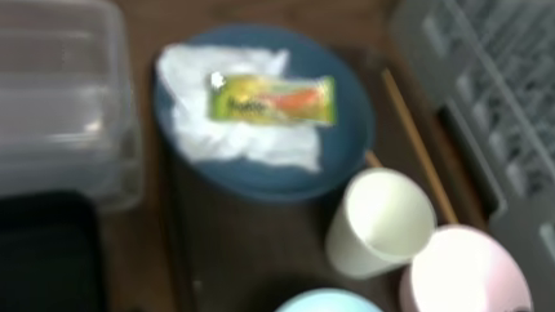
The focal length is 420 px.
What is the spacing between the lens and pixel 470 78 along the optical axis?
17.73 inches

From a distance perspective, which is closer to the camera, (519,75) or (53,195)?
(53,195)

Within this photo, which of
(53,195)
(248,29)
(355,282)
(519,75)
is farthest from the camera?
(519,75)

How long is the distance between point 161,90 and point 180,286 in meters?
0.168

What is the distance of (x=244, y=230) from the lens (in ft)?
1.233

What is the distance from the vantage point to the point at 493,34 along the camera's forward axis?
59.1 cm

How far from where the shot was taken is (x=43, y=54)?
0.354m

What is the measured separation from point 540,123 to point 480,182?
0.465 feet

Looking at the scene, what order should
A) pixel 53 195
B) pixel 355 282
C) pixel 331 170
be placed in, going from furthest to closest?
pixel 331 170, pixel 355 282, pixel 53 195

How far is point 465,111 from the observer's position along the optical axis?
456 millimetres

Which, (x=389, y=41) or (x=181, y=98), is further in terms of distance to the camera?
(x=389, y=41)

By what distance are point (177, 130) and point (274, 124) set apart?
9.4cm

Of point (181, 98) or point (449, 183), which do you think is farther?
point (449, 183)

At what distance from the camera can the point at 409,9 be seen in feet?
1.740

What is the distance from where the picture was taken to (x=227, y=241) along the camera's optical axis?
0.367m

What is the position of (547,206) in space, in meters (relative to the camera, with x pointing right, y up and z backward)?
(0.256, -0.048, -0.367)

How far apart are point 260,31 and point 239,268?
243mm

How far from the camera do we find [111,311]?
32.1cm

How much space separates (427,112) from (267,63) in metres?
0.208

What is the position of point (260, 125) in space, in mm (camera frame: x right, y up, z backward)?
(-16, 29, -419)

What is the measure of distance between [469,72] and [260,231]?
28.8 centimetres

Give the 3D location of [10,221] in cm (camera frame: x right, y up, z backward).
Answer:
(-19.2, -4.8, -32.5)

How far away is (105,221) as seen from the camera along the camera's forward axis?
1.172 feet
